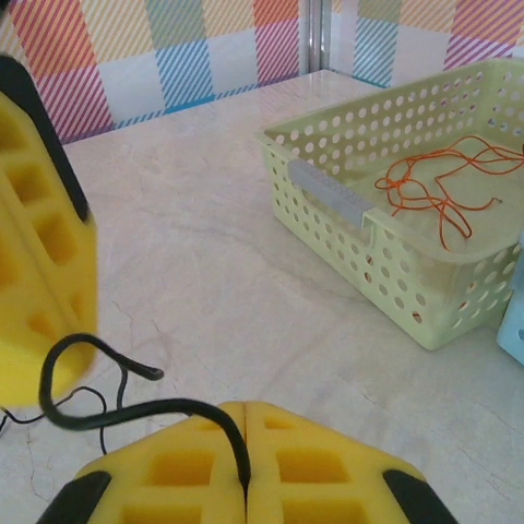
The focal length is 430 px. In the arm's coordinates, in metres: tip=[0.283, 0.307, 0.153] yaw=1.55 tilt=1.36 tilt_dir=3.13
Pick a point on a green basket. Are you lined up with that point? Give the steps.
Green basket: pixel (326, 155)
Going straight down, the gripper lands: below the picture
Gap right in the picture ≈ 0.073 m
Gap up in the picture ≈ 0.319 m
Picture right, in the arm's axes = (cos(yaw), sin(yaw)) = (cos(1.55), sin(1.55)) = (0.021, 1.000)
Picture up, in the arm's axes = (-sin(yaw), cos(yaw)) = (-1.000, 0.021)
Move = gap right × picture right + gap up × picture up = 0.073 × (0.021, 1.000) + 0.319 × (-1.000, 0.021) = (-0.317, 0.080) m
New position = tip + move = (0.283, 0.307) + (-0.317, 0.080) = (-0.034, 0.387) m
Length of the move = √((-0.317)² + 0.080²) = 0.327 m
Lined up (within 0.02 m)? 0.327 ≥ 0.02, so no
